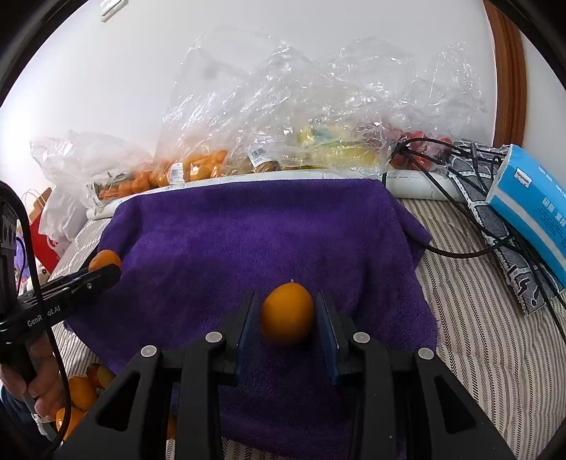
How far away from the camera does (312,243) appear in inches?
7.25

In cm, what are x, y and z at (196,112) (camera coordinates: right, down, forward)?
(-15.0, -21.1, 29.1)

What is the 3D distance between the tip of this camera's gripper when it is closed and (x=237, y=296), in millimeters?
50

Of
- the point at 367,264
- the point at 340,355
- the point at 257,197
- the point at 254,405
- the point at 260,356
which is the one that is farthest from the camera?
the point at 257,197

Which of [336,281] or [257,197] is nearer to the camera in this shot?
[336,281]

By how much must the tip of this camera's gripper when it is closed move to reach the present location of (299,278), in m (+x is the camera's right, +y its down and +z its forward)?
(0.008, -0.009, 0.032)

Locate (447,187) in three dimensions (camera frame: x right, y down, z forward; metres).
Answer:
(0.175, -0.058, 0.186)

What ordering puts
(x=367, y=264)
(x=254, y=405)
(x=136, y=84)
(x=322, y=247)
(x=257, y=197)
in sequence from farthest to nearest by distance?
(x=136, y=84) → (x=257, y=197) → (x=322, y=247) → (x=367, y=264) → (x=254, y=405)

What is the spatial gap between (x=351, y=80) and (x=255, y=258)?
0.246 m

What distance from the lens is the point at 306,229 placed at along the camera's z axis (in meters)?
0.197

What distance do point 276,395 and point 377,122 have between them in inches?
10.24

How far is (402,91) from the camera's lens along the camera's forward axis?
0.223 metres

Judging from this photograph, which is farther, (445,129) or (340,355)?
(445,129)

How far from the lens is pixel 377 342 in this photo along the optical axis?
71 mm

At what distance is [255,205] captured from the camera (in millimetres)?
224

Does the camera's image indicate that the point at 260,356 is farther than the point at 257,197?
No

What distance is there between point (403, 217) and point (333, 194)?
0.069 meters

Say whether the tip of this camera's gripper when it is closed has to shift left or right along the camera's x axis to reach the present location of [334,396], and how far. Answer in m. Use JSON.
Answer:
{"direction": "right", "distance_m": 0.024}

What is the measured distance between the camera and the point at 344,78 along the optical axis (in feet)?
0.707

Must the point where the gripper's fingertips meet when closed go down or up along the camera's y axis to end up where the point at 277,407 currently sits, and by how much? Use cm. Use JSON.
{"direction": "down", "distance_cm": 5.6}

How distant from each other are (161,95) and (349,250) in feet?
1.455

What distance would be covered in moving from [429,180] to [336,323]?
0.199 meters

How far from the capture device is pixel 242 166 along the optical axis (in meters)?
0.270

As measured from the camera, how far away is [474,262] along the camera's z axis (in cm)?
14.1

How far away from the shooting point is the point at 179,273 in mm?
186

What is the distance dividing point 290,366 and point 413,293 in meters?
0.081

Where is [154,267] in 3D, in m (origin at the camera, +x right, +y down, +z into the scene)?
(-0.140, 0.028, 0.198)
